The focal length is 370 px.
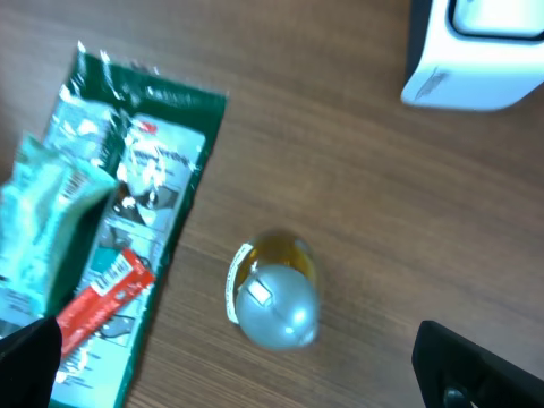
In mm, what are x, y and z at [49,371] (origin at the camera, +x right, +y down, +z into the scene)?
(-55, 41, 85)

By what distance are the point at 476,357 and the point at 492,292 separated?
0.882ft

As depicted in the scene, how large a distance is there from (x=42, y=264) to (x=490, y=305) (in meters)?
0.34

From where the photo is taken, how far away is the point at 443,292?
305 mm

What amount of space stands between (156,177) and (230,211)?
0.07 m

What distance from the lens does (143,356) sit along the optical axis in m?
0.29

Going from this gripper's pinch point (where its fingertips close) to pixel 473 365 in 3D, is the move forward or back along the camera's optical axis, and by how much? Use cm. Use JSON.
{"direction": "back", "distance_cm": 1.8}

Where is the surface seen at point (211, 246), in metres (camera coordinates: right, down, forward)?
(-0.051, 0.035, 0.302)

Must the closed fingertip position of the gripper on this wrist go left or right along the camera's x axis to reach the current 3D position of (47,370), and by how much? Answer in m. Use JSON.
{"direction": "left", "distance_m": 0.045}

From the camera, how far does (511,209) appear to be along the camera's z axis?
31.4 centimetres

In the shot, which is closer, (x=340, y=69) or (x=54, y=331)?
(x=54, y=331)

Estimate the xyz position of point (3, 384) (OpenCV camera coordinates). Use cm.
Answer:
(-5.4, 3.6, 6.9)

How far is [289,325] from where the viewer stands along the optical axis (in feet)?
0.46

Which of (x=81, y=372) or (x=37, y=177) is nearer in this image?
(x=37, y=177)

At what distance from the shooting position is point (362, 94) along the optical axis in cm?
32.0

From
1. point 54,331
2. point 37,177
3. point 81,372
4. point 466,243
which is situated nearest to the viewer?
point 54,331

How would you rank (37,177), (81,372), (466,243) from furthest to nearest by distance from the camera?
1. (466,243)
2. (81,372)
3. (37,177)

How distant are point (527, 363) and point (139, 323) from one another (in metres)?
0.30

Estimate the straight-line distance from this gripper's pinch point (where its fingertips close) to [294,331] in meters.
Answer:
0.05

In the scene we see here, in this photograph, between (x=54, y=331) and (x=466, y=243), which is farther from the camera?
(x=466, y=243)

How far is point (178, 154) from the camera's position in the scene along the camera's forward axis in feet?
0.97

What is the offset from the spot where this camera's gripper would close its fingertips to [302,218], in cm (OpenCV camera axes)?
(3.3, -2.3, 21.2)

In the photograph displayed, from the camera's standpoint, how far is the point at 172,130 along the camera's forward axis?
29.8 centimetres

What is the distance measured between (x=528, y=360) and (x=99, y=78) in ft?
1.37

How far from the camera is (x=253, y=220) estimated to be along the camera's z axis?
1.001 ft

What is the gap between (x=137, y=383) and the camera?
28.8 centimetres

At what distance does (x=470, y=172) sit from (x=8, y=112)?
15.83 inches
